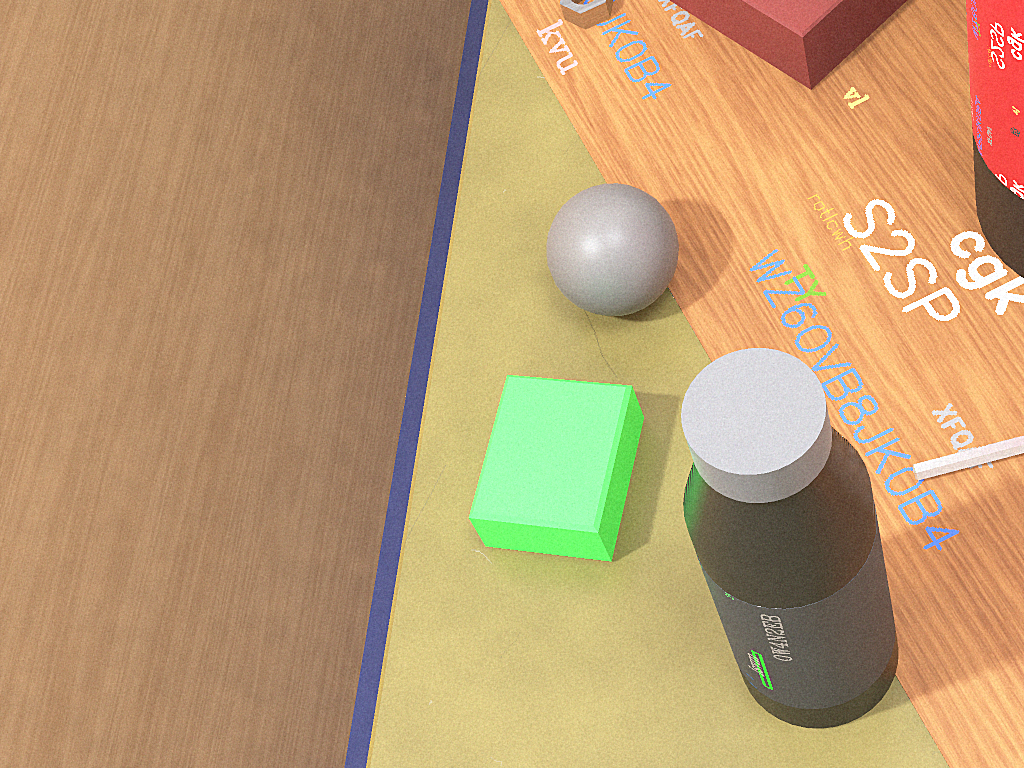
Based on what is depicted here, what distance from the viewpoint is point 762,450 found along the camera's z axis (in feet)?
1.21

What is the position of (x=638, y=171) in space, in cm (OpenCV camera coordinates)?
(4.1, -6.8, 58.2)

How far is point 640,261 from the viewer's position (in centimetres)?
52.7

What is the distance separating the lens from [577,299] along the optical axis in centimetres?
53.8

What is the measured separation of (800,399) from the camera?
373mm

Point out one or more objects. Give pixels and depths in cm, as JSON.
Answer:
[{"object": "block", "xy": [558, 467], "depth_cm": 51.1}, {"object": "ball", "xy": [612, 249], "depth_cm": 52.5}]

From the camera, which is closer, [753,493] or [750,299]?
[753,493]

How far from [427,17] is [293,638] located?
2.024 ft

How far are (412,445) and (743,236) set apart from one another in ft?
3.24

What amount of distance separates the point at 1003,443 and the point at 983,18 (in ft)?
0.39

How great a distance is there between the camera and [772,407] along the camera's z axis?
14.72 inches

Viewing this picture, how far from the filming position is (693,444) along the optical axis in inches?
14.73

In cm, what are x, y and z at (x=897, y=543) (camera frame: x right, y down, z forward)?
(10.6, 4.4, 49.7)

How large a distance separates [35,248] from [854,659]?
642 millimetres

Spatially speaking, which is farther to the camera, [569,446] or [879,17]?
[879,17]

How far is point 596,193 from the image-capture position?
0.53m

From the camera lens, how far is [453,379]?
0.56m

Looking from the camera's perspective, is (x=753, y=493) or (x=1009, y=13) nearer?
(x=753, y=493)
